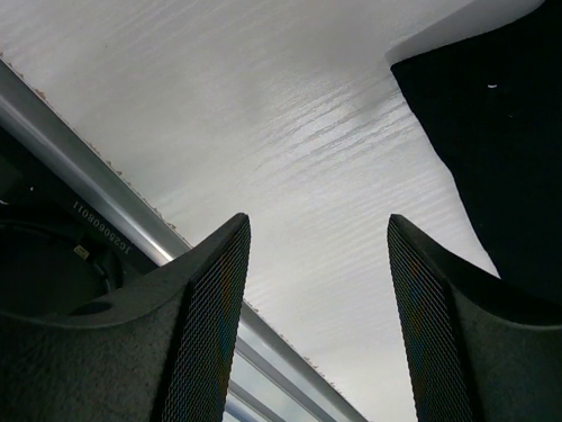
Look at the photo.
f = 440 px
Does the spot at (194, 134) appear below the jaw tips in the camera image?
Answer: no
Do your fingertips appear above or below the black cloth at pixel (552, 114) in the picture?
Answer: below
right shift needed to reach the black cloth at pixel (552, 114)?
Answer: yes
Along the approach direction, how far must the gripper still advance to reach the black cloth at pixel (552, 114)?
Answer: 40 millimetres
